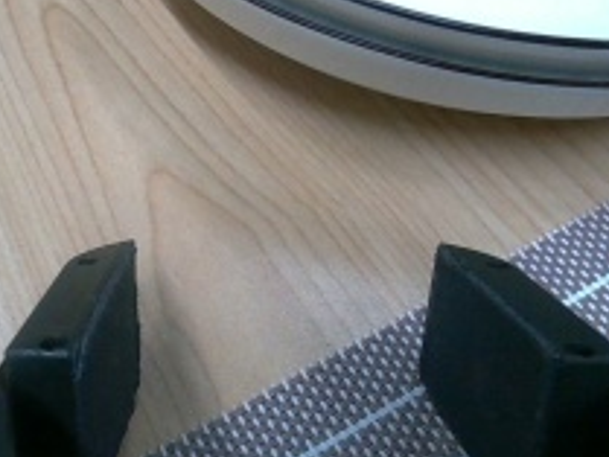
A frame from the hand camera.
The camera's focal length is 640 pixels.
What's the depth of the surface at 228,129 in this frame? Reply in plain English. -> Maybe 137mm.
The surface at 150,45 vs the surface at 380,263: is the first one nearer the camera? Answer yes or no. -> No.
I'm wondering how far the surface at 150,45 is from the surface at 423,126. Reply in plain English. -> 66mm
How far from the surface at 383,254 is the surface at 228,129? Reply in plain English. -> approx 43mm
